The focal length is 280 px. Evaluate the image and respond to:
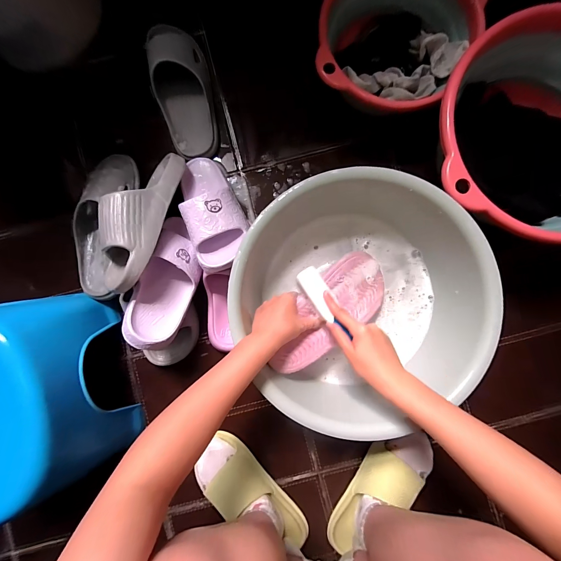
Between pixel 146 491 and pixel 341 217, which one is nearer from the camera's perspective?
pixel 146 491

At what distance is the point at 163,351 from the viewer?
0.53m

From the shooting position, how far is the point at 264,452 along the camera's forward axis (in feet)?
1.83

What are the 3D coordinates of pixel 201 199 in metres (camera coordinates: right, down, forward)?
(-0.128, -0.131, 0.451)

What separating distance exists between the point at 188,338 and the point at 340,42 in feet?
2.06

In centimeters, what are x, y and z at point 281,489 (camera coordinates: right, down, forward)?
(0.2, 39.4, 52.5)

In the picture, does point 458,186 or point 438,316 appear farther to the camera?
point 438,316

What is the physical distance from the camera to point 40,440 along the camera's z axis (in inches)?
14.40

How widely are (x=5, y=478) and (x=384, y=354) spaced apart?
515 millimetres

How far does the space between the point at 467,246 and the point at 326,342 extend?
26.0 cm

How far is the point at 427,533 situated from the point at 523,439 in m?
0.41

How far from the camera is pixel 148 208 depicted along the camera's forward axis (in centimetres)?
43.3

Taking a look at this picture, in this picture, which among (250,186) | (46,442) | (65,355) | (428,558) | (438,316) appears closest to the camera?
(428,558)

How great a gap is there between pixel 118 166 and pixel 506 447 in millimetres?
724

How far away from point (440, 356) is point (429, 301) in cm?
10.0

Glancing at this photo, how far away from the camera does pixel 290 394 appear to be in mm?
435

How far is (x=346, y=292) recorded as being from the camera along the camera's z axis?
18.92 inches

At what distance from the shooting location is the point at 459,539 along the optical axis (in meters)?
0.22

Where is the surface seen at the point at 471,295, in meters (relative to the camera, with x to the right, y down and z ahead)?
(0.298, 0.023, 0.434)

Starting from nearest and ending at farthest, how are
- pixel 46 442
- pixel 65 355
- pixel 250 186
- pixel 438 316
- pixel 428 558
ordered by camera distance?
pixel 428 558
pixel 46 442
pixel 65 355
pixel 438 316
pixel 250 186

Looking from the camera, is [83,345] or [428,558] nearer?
[428,558]

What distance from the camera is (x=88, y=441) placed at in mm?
431

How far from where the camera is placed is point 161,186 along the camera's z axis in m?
0.46
